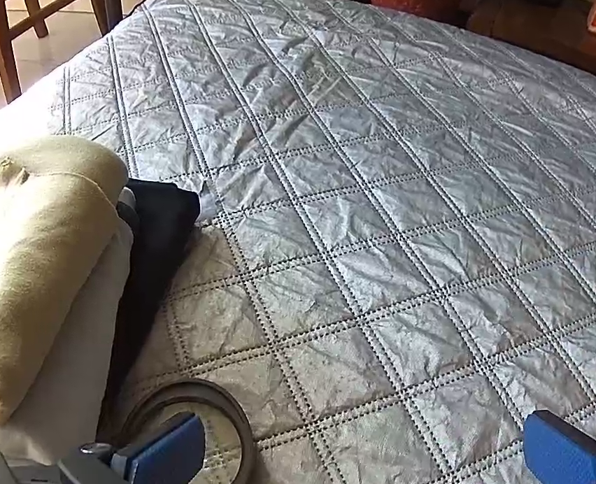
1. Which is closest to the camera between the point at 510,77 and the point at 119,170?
The point at 119,170.
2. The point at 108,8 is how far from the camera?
98.3 cm.
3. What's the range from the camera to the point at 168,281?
30.0 cm.
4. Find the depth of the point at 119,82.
46.3 cm.
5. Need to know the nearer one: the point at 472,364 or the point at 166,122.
The point at 472,364.
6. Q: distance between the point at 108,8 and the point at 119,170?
90.6 cm.
